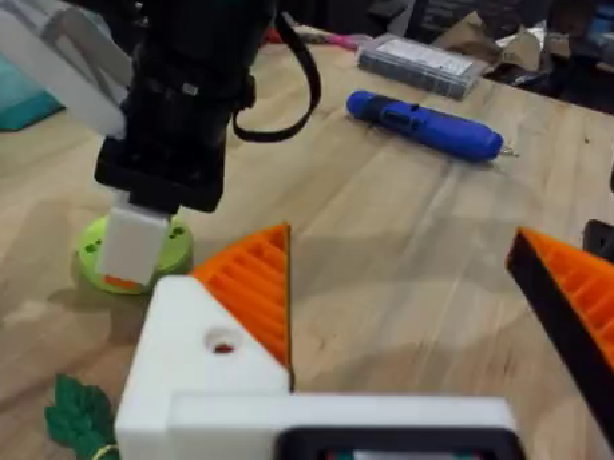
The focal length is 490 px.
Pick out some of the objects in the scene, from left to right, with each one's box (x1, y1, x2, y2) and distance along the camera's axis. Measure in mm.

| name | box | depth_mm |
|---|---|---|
| green plastic object | [44, 374, 120, 460] | 265 |
| lime green round disc | [78, 217, 193, 294] | 380 |
| blue electric screwdriver | [346, 91, 514, 162] | 591 |

